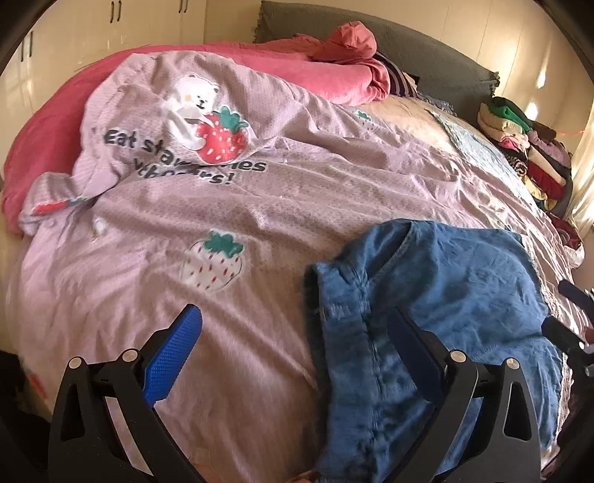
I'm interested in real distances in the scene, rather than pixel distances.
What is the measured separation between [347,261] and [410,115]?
0.91 metres

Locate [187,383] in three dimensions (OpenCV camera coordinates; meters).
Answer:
(-0.073, 0.095, 0.122)

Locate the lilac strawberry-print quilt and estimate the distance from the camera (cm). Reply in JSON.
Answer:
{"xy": [186, 208], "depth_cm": 21.3}

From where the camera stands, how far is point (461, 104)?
1.25 m

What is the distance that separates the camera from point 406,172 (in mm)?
324

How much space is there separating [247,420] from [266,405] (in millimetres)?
17

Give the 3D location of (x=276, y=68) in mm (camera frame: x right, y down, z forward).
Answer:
(-43, -402, 407)

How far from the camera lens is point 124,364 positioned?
0.05 metres

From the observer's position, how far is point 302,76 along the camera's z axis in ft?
1.43

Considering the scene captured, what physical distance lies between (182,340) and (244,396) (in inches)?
2.73

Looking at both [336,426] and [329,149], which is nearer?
[336,426]

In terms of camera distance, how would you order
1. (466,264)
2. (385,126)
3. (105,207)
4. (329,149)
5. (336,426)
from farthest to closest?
(385,126) → (329,149) → (466,264) → (105,207) → (336,426)

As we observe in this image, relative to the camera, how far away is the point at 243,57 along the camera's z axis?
1.250 feet

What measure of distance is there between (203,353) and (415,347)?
0.13 metres

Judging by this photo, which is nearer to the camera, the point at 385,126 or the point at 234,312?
the point at 234,312

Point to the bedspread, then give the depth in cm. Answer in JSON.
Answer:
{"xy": [260, 208], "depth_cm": 22.3}

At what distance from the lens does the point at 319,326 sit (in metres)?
0.17

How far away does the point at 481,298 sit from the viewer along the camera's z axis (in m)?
0.19

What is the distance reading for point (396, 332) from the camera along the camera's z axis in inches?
3.71
